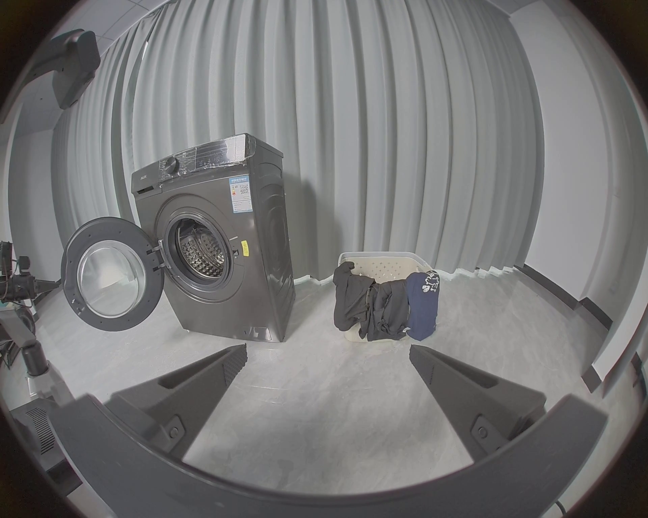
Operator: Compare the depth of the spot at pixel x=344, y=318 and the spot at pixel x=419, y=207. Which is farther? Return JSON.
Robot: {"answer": "spot at pixel x=419, y=207"}
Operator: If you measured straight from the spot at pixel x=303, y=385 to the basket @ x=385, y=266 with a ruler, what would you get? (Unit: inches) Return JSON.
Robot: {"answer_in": 25.4}
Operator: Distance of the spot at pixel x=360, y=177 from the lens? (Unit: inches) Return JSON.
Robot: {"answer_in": 37.2}
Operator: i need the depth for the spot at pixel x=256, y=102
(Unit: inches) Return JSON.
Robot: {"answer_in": 30.9}
